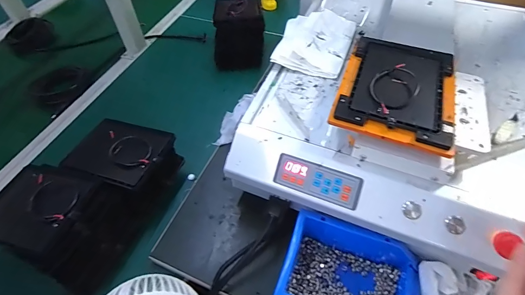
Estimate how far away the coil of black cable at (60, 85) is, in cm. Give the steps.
Edges: (38, 104), (87, 69)
Physical span ≈ 14.7 cm
Apparent span = √((87 - 38)² + (104 - 69)²) = 60 px
Focal length ≈ 310 px
Distance = focal length · physical span / apparent span = 310 · 14.7 / 60 = 76.0 cm
